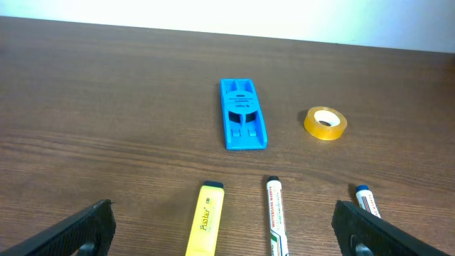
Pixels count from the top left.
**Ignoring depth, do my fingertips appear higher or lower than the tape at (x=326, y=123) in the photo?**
lower

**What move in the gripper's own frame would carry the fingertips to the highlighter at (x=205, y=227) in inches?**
left 1, then down 4, then forward 3

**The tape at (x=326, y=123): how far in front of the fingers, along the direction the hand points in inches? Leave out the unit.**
9

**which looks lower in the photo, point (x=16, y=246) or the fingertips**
point (x=16, y=246)

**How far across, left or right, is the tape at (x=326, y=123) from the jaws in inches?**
right 6

